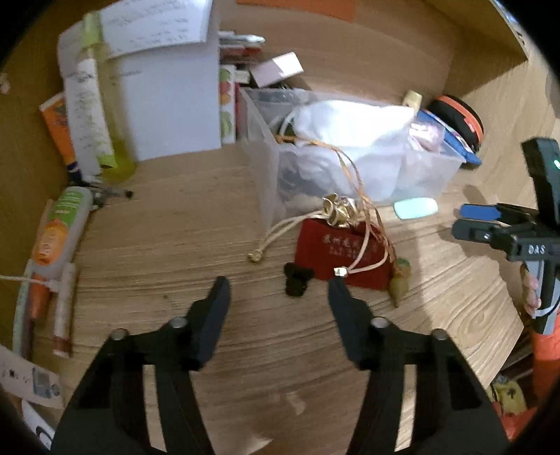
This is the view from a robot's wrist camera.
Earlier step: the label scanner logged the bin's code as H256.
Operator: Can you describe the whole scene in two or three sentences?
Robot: A wooden tabletop holds a translucent plastic bin with white contents, and a flat dark red item with pale and brown straps lies in front of it. A clear bottle of yellowish liquid and other clutter stand along the left side. Black ridged gripper fingers reach in from the bottom edge, and another black gripper is visible at the right.
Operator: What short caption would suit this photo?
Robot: Cluttered wooden tabletop with a bin
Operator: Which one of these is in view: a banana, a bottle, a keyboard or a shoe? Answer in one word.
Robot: Bottle
Operator: Pixel column 392, row 153 — depth? Answer in a sentence.
Robot: The range from the camera to pixel column 392, row 153 is 150 millimeters.
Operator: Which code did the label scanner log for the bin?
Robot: H256
